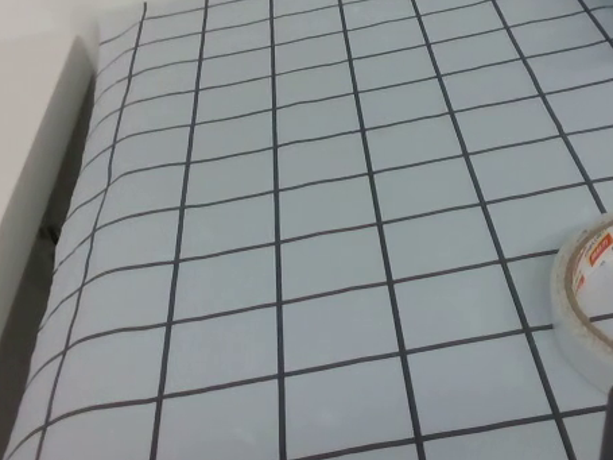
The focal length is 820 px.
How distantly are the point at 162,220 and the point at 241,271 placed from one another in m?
0.06

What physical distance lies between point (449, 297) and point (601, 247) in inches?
2.45

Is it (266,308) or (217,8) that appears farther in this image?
(217,8)

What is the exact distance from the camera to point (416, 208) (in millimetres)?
370

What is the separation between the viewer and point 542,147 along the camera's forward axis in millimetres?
387

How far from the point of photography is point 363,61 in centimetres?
48.7

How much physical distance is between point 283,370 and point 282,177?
0.416 feet

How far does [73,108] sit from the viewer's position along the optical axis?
1.864 feet

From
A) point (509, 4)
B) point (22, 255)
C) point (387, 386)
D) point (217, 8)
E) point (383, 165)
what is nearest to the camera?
point (387, 386)

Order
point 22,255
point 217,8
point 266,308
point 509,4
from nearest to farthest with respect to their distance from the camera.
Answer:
point 266,308, point 22,255, point 509,4, point 217,8

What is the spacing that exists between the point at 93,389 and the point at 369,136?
187 millimetres

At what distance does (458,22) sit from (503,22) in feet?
0.09

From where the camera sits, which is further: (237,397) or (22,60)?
(22,60)

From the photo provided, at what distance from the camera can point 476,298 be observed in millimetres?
320

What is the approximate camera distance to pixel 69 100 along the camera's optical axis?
0.56 meters

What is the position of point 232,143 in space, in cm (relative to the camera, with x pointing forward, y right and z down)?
(44.5, -4.0, -4.7)

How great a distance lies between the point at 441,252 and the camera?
1.130ft

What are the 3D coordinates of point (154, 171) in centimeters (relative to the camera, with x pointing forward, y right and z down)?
(43.8, -8.0, -3.1)

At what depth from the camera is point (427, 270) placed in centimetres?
33.8

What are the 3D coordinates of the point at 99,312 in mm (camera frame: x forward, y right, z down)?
(360, -89, 35)

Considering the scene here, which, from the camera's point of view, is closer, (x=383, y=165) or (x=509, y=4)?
(x=383, y=165)

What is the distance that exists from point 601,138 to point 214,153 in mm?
197

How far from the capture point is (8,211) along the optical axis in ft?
1.49
